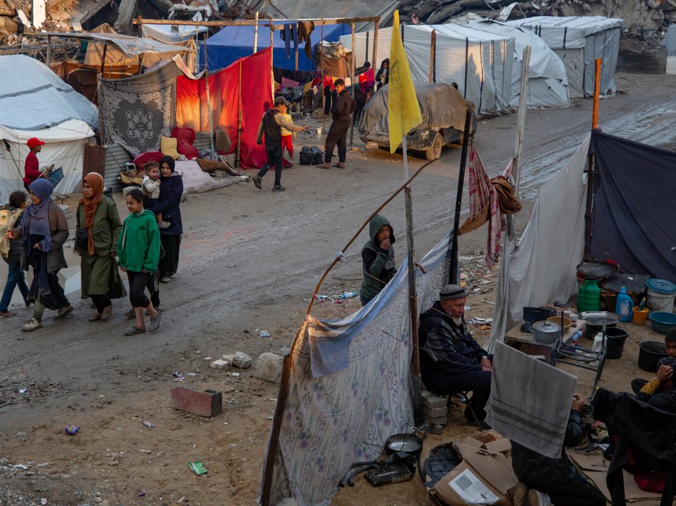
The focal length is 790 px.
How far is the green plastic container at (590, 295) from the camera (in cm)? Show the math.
Endpoints: (589, 279), (589, 311)
True span: about 34.2 cm
Span in pixels = 311 - 279 = 32 px
Depth = focal length * true span / span in pixels = 790 * 34.2 / 32 = 844.3 cm
